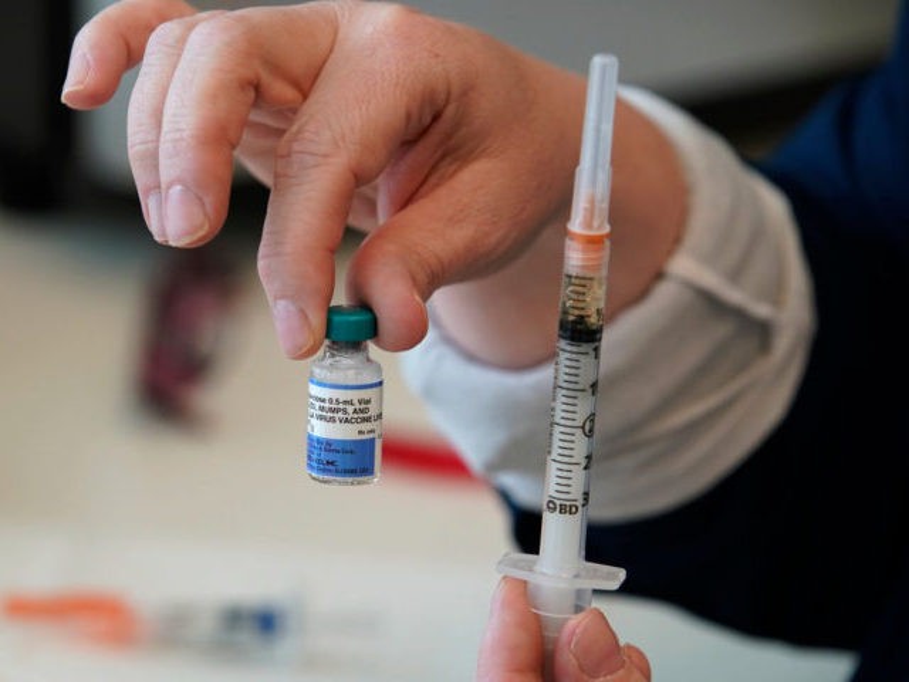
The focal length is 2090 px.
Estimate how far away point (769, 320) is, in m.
0.626
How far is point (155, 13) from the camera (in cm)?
48.8
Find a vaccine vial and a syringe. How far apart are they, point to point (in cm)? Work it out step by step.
Vaccine vial: pixel (345, 402), depth ≈ 44.5 cm
Syringe: pixel (574, 382), depth ≈ 47.4 cm
Offset across the image ≈ 5.0 cm
Depth offset = 47.4 − 44.5 = 2.9 cm
Straight-line distance = √(offset across the image² + depth offset²) = √(5.0² + 2.9²) = 5.8 cm
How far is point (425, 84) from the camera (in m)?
0.472
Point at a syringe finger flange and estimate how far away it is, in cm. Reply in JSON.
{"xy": [561, 581], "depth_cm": 46.4}
